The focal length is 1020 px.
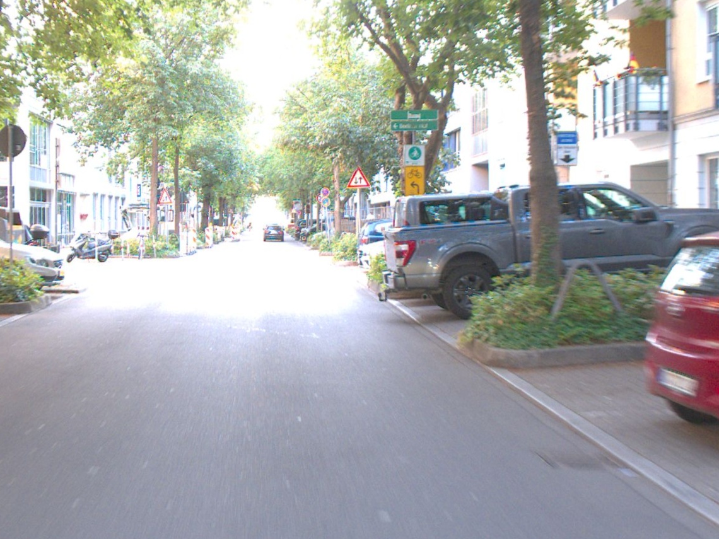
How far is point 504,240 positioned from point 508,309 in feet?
15.5

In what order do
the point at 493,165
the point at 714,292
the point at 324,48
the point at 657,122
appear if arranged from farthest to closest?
1. the point at 493,165
2. the point at 324,48
3. the point at 657,122
4. the point at 714,292

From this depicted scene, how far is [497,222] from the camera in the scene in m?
16.4

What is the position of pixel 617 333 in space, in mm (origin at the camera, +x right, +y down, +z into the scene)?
(2825, 669, 11490)

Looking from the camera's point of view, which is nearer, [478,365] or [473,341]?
[478,365]

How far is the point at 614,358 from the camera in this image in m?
11.0

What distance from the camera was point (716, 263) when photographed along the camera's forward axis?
7675 mm

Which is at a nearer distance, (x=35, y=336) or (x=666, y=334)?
(x=666, y=334)

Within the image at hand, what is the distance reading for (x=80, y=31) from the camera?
21.5 m

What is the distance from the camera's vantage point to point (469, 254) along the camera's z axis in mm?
16523

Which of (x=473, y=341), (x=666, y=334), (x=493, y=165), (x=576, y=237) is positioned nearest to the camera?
(x=666, y=334)

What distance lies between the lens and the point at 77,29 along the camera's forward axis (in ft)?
71.3

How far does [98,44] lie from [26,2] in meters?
4.24

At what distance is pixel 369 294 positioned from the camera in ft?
71.2

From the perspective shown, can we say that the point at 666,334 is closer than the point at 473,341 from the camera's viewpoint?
Yes

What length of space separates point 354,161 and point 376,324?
20.3 metres

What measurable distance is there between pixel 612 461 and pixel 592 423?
1.17 meters

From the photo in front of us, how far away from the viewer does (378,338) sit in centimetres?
1378

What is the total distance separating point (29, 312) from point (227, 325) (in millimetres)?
4614

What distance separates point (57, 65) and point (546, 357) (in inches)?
632

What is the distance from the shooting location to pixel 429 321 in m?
16.1

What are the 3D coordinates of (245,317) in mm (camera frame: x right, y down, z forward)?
(-1822, 727, 16140)

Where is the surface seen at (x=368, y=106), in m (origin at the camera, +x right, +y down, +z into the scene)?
(0.29, -5.63, 36.88)
